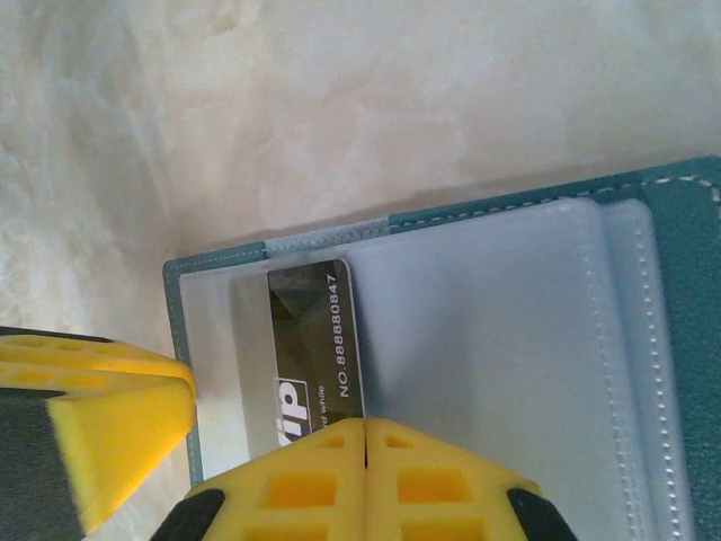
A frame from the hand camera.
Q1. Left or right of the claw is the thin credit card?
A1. left

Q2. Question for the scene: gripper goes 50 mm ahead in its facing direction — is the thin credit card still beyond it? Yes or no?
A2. No.

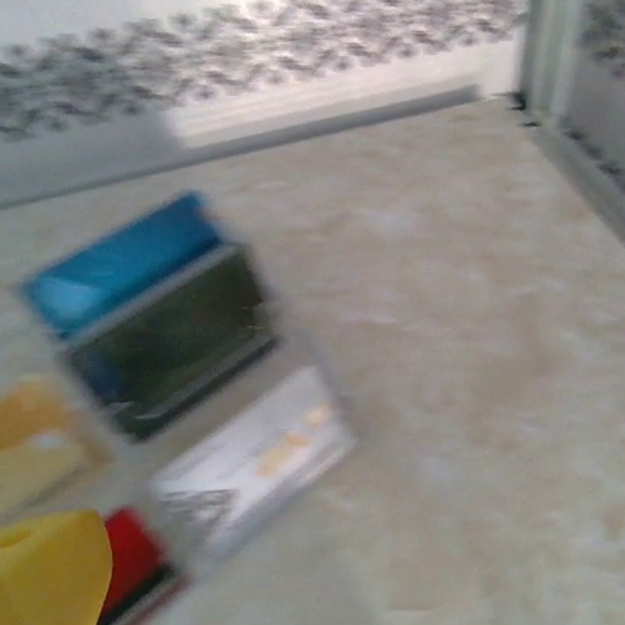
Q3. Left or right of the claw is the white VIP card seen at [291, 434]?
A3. left

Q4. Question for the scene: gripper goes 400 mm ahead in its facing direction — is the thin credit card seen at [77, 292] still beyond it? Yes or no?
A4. No.

